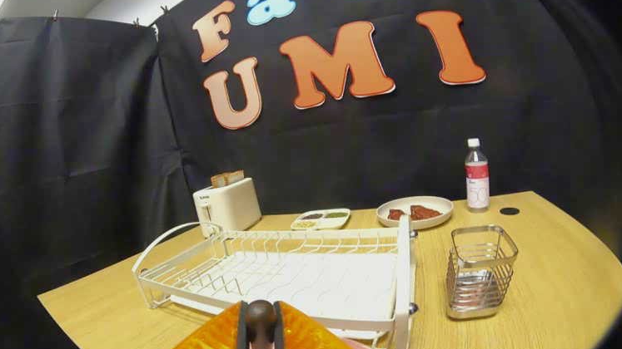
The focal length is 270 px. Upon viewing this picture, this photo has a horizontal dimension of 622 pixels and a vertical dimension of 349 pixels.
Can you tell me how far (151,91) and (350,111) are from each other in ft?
2.993

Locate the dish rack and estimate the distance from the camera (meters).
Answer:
(292,273), 0.406 meters

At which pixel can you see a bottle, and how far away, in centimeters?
(476, 175), 55.2 centimeters

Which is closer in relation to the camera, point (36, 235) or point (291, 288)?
point (291, 288)

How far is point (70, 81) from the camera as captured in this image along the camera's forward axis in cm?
72.9

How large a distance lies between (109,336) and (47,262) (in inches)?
30.00

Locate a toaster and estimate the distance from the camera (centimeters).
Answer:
(227, 203), 66.6 centimeters

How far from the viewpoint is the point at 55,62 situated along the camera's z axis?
25.79 inches

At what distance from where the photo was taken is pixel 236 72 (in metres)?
0.977

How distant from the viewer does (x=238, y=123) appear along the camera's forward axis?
3.337 ft

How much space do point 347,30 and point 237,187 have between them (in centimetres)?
68.1

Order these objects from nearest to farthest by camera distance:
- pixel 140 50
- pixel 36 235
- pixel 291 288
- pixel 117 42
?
pixel 291 288 → pixel 36 235 → pixel 117 42 → pixel 140 50

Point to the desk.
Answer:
[542, 323]

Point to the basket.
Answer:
(480, 273)

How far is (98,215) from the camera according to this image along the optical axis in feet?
2.652

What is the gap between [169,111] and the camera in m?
1.131

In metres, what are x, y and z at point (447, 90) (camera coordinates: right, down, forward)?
(0.420, -0.290, 0.709)

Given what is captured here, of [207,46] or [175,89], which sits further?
[175,89]

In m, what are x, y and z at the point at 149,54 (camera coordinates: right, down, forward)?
(-0.768, -0.725, 1.072)

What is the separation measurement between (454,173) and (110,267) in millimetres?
1003

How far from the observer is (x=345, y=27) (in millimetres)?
782

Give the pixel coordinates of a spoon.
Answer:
(261, 336)

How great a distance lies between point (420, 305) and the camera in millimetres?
279
